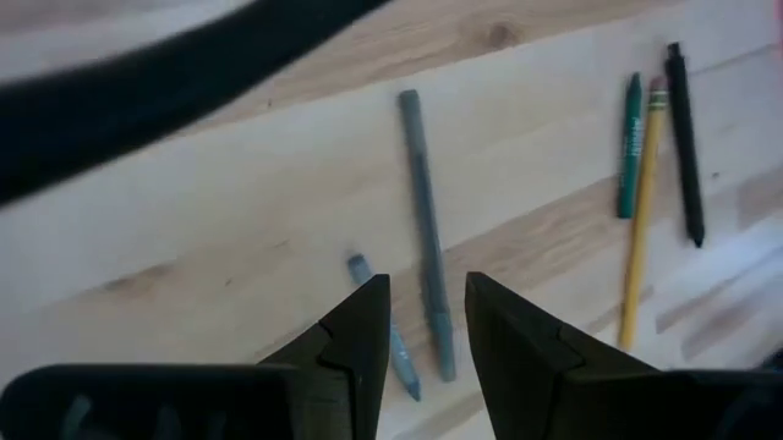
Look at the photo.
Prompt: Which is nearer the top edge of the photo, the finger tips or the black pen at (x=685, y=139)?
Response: The black pen at (x=685, y=139) is nearer the top of the photo than the finger tips.

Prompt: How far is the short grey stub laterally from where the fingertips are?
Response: For the short grey stub: 0.2 inches to the left.

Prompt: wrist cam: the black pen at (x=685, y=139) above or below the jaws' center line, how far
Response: That's 0.8 inches up, gripper frame.

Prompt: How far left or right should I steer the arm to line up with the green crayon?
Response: 5.2 inches to the right, approximately.

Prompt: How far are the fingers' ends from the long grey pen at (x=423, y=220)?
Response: 3.5 inches.

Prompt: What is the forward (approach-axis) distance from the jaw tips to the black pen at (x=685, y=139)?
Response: Roughly 6.4 inches ahead of the tips.

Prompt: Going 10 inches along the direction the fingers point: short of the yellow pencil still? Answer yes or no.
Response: no

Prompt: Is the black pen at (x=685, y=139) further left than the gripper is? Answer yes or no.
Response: no

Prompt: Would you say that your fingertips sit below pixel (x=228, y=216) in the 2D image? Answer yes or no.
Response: Yes.

